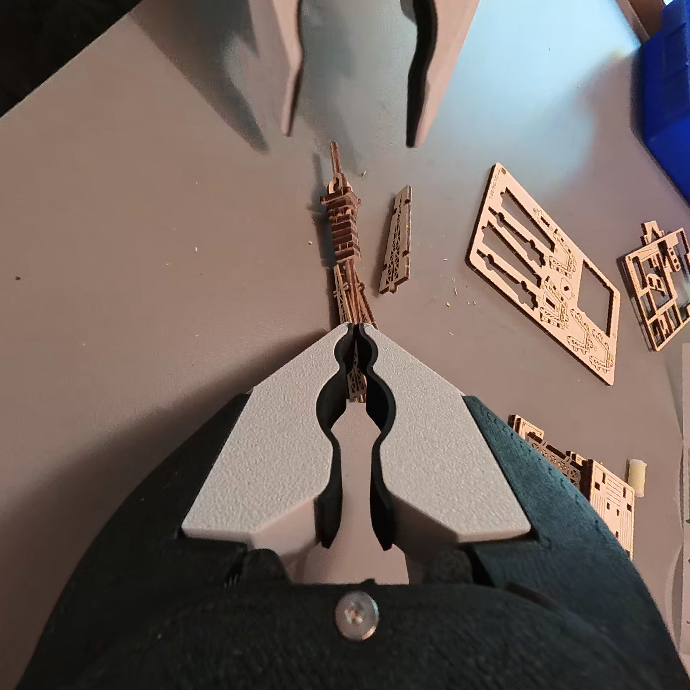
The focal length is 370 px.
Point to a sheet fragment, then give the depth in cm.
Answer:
(658, 280), 35.9 cm

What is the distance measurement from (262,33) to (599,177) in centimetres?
33.7

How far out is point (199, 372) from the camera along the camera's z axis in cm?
13.4

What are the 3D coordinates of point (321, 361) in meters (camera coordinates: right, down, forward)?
(-0.007, 0.005, 0.108)

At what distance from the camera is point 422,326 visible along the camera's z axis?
19.3cm

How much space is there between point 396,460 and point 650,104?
573mm

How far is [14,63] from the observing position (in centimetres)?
16.2

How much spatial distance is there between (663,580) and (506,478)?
32.0 cm

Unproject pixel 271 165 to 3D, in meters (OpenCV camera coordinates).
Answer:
(-0.032, -0.078, 0.167)

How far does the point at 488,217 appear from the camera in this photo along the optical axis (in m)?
0.235

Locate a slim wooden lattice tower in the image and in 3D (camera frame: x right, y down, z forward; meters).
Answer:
(344,233), at (0.000, -0.048, 0.166)

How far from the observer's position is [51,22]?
17.1 centimetres

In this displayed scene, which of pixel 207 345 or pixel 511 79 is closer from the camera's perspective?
pixel 207 345

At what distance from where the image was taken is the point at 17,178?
4.72 inches

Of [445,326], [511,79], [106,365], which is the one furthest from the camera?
[511,79]

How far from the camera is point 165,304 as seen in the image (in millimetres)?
133

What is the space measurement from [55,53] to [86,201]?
96mm

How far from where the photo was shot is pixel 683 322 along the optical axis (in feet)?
1.199

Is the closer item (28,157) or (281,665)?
(281,665)
